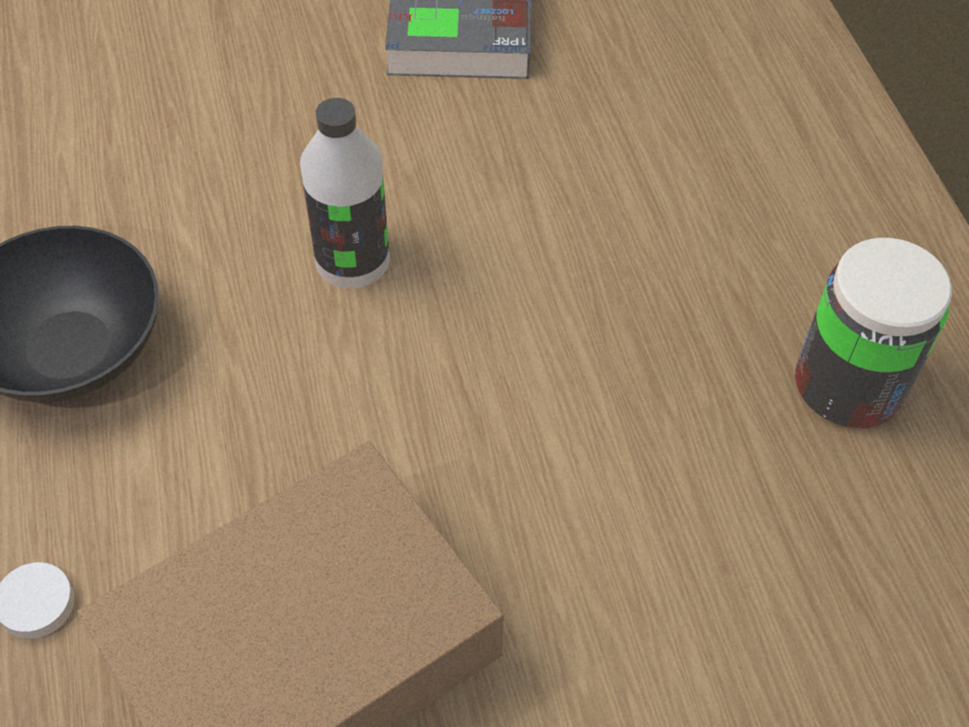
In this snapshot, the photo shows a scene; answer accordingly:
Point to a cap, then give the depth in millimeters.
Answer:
[35,600], 921 millimeters

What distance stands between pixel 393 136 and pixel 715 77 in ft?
1.05

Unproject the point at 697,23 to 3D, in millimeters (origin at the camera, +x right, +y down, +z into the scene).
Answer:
(214, -342, 1298)

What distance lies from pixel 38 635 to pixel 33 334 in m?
0.27

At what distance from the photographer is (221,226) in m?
1.14

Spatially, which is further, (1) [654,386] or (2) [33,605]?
(1) [654,386]

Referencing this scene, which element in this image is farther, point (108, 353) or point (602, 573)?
point (108, 353)

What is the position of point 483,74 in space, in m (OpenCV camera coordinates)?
(-0.001, -0.279, 1.249)

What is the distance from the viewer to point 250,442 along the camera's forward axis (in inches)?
39.90

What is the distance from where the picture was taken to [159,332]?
1073 mm

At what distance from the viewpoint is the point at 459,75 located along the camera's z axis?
124.9 cm

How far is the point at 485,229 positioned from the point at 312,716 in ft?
1.59

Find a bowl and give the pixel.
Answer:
[71, 311]

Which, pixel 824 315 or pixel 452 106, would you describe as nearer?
pixel 824 315

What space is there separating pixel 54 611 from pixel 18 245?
0.32 meters

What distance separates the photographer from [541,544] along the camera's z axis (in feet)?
3.17

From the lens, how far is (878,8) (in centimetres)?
268.0

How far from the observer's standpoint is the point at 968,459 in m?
1.01

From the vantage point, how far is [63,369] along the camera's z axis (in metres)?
1.05
